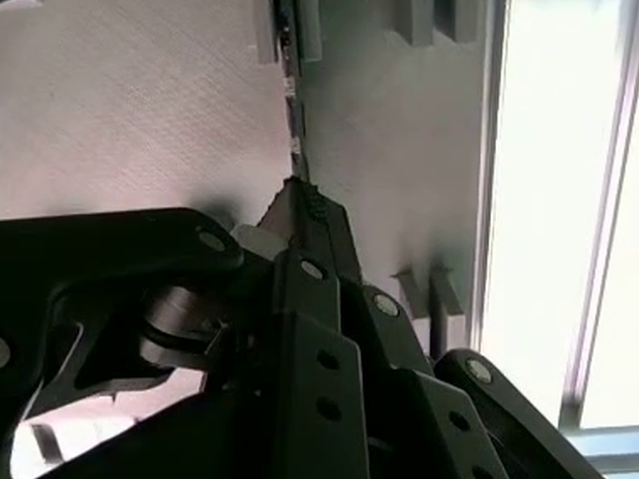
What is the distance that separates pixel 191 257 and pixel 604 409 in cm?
19.9

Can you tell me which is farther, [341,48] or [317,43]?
[341,48]

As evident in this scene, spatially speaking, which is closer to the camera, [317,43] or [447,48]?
[317,43]

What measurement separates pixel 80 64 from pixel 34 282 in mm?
108

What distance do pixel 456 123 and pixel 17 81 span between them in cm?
12.2

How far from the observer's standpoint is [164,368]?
0.364 ft

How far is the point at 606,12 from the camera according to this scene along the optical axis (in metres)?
0.186

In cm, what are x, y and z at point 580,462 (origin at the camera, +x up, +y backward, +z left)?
(-3.6, -11.0, -4.2)

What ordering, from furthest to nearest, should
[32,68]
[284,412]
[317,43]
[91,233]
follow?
[32,68] > [317,43] > [91,233] > [284,412]

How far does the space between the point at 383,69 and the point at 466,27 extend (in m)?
0.032

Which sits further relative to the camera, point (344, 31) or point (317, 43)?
point (344, 31)

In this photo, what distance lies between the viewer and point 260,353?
0.327 feet

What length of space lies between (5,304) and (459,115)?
0.468ft

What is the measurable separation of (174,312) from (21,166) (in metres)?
0.105

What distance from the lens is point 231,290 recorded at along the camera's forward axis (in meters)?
0.116

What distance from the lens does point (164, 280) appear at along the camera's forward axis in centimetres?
10.5

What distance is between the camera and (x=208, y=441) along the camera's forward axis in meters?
0.079

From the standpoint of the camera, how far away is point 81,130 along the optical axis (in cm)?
18.4

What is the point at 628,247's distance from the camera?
0.721ft

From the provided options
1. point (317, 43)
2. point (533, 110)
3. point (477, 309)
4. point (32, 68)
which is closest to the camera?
point (317, 43)

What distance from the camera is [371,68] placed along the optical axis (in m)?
0.184

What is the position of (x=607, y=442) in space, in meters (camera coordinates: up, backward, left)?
(-0.078, -0.261, -0.110)

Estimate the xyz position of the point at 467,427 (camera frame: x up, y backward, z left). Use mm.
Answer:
(-27, -98, -22)
